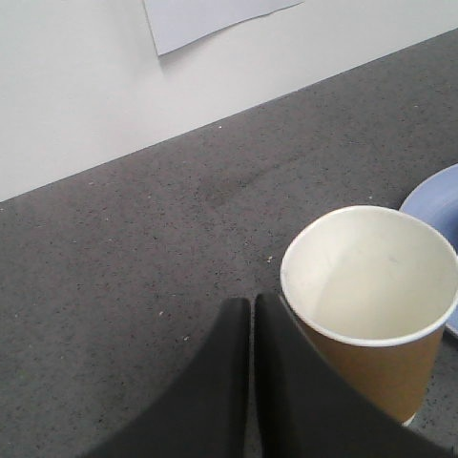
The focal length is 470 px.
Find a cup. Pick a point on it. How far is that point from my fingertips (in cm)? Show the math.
Where the fingertips would meet: pixel (252, 324), depth ≈ 12.0 cm
Cup: pixel (372, 277), depth ≈ 28.7 cm
Ahead = object depth − fingertip depth = 28.7 − 12.0 = 16.7 cm
Right of the fingertips ≈ 7.3 cm
Down from the fingertips ≈ 1.3 cm
Distance = √(ahead² + right² + down²) = √(16.7² + 7.3² + 1.3²) = 18.3 cm
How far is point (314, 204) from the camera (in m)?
0.47
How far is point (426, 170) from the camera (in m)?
0.47
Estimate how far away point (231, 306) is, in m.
0.11
